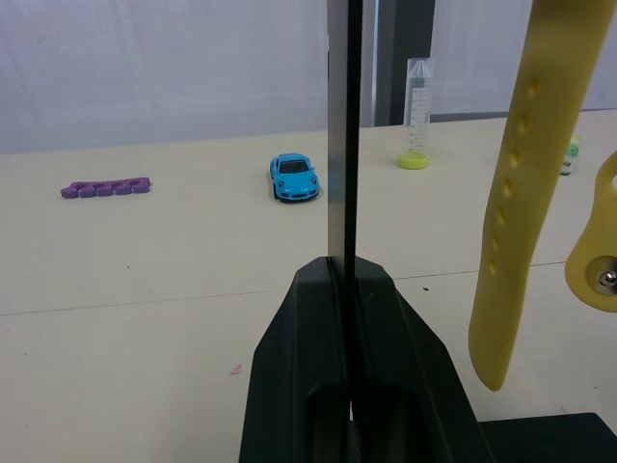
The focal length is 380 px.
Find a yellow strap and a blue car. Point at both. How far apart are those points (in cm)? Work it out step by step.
Yellow strap: pixel (566, 31), depth ≈ 5.7 cm
Blue car: pixel (292, 173), depth ≈ 38.6 cm
Difference across the image ≈ 5.9 cm
Depth difference = 38.6 − 5.7 = 32.9 cm
Distance = √(difference across the image² + depth difference²) = √(5.9² + 32.9²) = 33.4 cm
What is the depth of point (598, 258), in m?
0.104
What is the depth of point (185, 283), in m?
0.267
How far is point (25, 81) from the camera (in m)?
0.660
